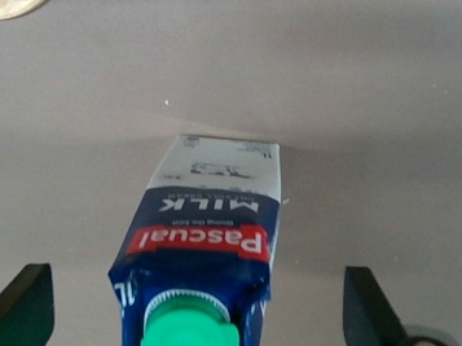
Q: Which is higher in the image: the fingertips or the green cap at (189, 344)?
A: In the image, the fingertips appear higher than the green cap at (189, 344).
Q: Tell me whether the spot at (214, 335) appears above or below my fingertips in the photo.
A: In the photo, the spot at (214, 335) is below the fingertips.
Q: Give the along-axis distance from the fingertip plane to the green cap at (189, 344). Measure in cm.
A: It's 1.5 cm.
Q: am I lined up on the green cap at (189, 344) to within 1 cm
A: no
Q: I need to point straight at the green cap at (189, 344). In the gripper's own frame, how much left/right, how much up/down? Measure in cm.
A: The gripper should go 0.4 cm left and 2.5 cm down.
